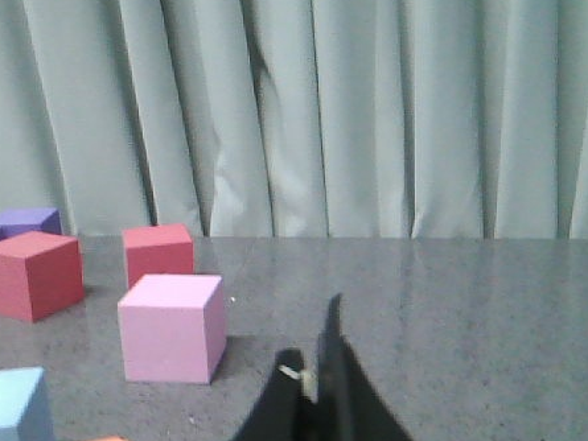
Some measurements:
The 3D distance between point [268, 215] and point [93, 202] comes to 8.7 in.
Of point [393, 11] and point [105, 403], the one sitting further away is point [393, 11].
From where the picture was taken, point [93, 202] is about 32.4 in away.
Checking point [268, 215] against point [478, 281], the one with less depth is point [478, 281].
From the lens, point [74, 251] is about 24.3 in away.
